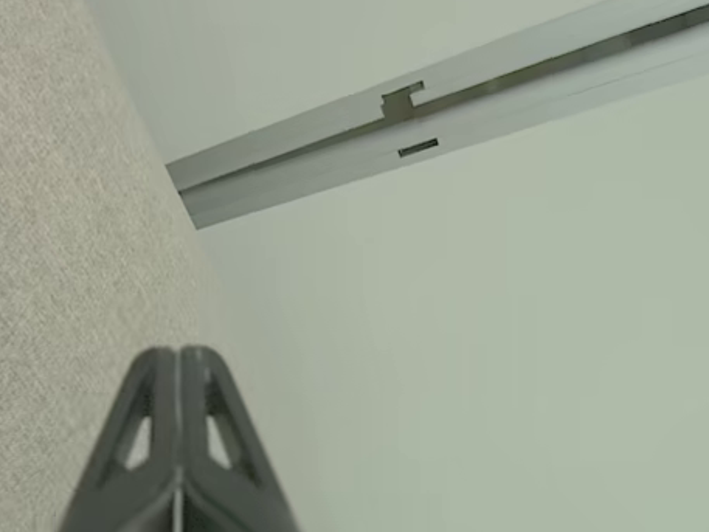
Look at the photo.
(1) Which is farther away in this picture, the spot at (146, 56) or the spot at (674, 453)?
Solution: The spot at (674, 453).
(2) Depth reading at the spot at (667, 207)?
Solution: ~30.1 inches.
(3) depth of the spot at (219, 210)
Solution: ~29.6 inches.
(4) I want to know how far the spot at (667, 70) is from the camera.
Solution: ~27.7 inches.
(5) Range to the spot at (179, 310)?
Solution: ~13.9 inches.
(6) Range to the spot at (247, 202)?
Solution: ~29.4 inches.
